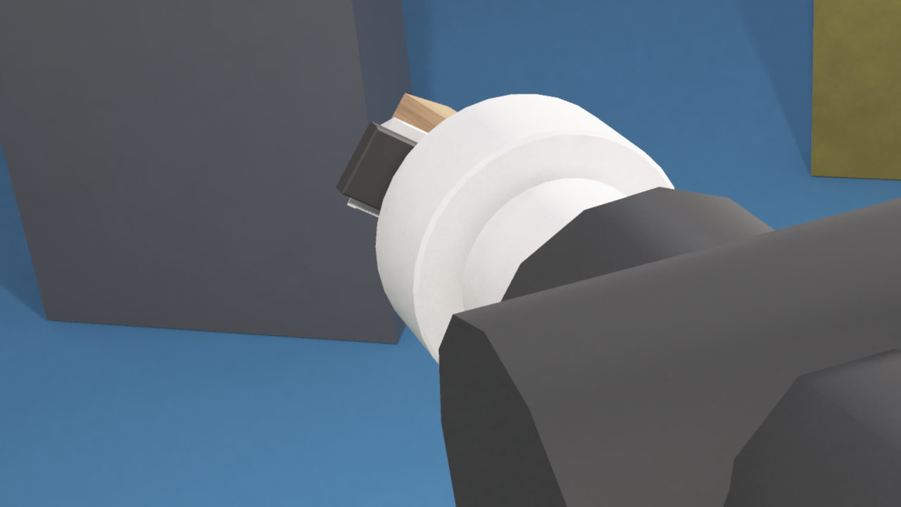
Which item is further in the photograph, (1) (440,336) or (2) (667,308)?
(1) (440,336)

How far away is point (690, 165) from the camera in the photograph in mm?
2458

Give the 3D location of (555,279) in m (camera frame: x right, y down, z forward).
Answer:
(0.022, 0.005, 0.382)

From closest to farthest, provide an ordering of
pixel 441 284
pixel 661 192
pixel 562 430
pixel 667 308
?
pixel 562 430, pixel 667 308, pixel 661 192, pixel 441 284

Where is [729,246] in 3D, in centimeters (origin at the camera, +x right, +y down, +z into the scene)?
(5.3, -0.1, 35.2)

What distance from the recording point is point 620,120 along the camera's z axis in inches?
101.41

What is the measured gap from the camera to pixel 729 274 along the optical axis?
1.081ft

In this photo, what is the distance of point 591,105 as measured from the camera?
2618 mm

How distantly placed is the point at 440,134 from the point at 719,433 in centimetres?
17.5

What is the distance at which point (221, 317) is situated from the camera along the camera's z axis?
2219mm

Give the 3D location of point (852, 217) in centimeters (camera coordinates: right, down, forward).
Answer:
(7.6, -0.7, 35.3)

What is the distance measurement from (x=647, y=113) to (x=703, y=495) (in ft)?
7.58

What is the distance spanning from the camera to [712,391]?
30.7 cm

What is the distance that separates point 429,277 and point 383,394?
166.9cm

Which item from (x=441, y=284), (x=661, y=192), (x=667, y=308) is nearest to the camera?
(x=667, y=308)

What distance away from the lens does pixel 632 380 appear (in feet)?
1.01

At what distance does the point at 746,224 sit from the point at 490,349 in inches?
3.47

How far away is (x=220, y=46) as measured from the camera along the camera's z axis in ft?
6.58

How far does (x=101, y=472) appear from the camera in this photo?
203.6 centimetres

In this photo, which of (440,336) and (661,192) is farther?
(440,336)

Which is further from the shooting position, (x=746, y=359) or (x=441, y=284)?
(x=441, y=284)

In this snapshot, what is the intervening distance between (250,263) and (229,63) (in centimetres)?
26.3

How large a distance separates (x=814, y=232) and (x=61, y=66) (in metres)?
1.81
